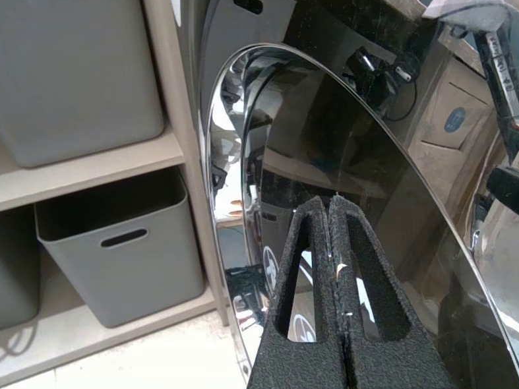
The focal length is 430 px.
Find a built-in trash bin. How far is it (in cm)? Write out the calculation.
Location: (115, 228)
Edge pixels: (61, 268), (193, 233)
Size in pixels = sqrt((193 - 61)^2 + (268 - 233)^2) = 137 px
True size ≈ 23.6 cm
Depth = focal length * true size / size in pixels = 430 * 23.6 / 137 = 74.1 cm
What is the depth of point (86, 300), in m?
0.823
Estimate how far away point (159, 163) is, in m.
0.672
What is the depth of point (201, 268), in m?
0.942
